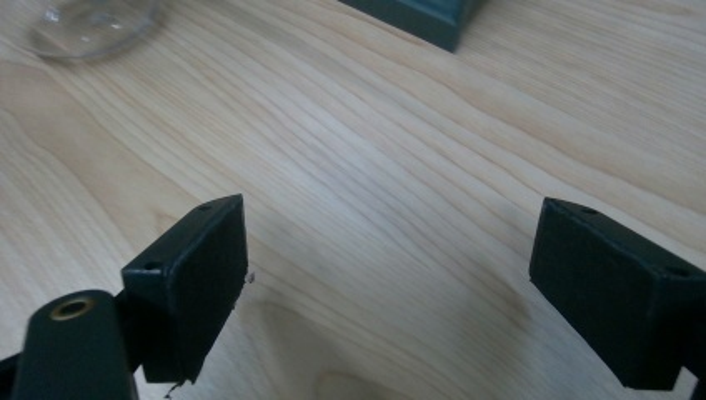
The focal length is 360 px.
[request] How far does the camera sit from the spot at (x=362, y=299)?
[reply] 11.1 cm.
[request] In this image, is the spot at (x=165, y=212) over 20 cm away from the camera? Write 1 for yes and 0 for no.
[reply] 0
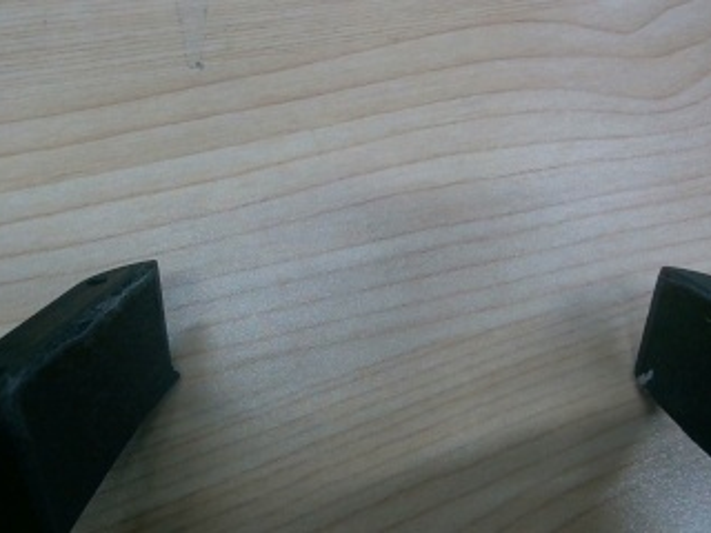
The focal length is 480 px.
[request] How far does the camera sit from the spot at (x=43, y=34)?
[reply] 15.2 cm.
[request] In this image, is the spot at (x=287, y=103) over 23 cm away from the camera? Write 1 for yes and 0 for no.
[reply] 0
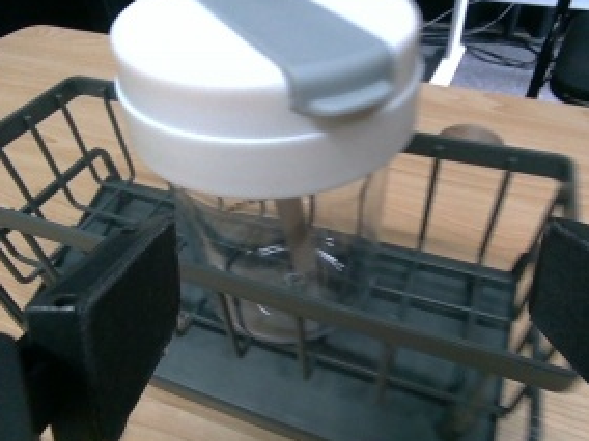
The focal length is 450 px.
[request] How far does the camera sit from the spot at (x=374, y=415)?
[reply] 18.3 cm.
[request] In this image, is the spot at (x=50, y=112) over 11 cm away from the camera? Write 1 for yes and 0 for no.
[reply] 1
